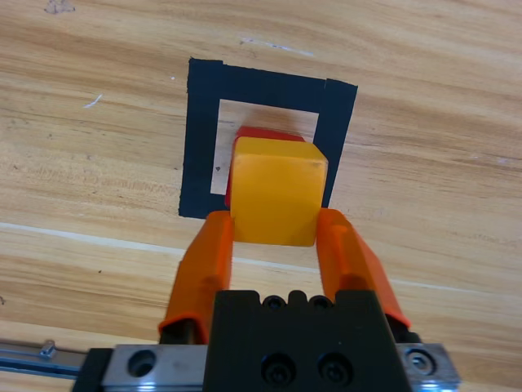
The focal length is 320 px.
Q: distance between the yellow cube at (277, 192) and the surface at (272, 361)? around 0.082 meters
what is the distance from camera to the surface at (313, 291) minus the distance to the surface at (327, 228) around 0.117 meters
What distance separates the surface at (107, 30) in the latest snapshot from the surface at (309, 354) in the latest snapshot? around 0.203 meters
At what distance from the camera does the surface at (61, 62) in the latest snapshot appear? around 0.191 meters
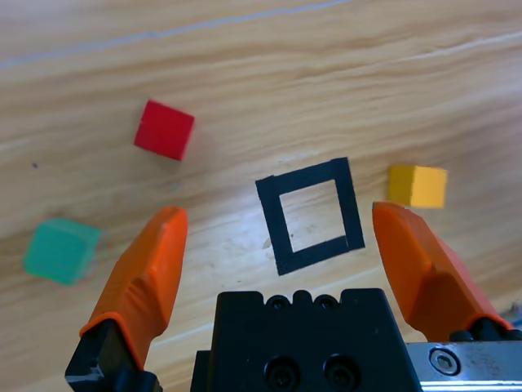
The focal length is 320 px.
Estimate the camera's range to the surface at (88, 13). around 0.279 meters
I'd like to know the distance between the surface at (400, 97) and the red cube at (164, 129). around 0.251 meters
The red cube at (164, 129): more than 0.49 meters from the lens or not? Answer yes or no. no
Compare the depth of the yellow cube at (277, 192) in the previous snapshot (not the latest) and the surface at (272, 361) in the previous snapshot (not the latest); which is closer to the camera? the surface at (272, 361) in the previous snapshot (not the latest)
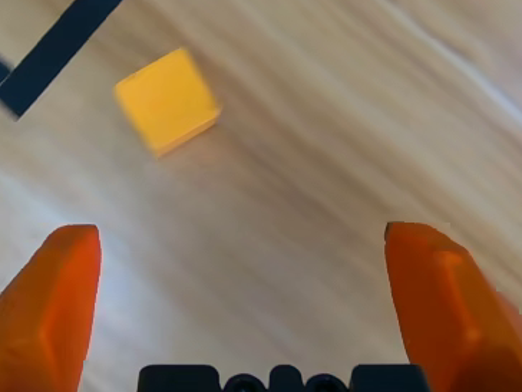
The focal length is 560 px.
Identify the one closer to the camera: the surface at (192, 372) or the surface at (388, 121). the surface at (192, 372)
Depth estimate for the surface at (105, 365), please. around 0.302 meters
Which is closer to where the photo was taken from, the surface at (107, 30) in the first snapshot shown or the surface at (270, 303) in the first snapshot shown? the surface at (270, 303) in the first snapshot shown
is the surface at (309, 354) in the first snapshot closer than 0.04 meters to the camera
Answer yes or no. no
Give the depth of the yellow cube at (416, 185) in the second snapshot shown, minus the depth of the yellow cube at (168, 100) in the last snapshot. 0.042 meters
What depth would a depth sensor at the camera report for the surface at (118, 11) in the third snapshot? around 0.311 meters
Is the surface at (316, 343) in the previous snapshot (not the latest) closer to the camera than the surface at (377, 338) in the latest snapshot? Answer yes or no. yes
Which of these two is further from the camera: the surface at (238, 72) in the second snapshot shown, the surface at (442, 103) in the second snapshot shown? the surface at (442, 103) in the second snapshot shown
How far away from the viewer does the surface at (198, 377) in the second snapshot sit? around 0.070 meters
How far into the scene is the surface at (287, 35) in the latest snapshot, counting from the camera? around 0.326 meters
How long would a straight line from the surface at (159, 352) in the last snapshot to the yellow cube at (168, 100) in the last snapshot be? around 0.138 meters
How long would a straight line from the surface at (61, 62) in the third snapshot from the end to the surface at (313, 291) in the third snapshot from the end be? around 0.229 meters
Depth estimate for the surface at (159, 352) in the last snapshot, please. around 0.307 meters
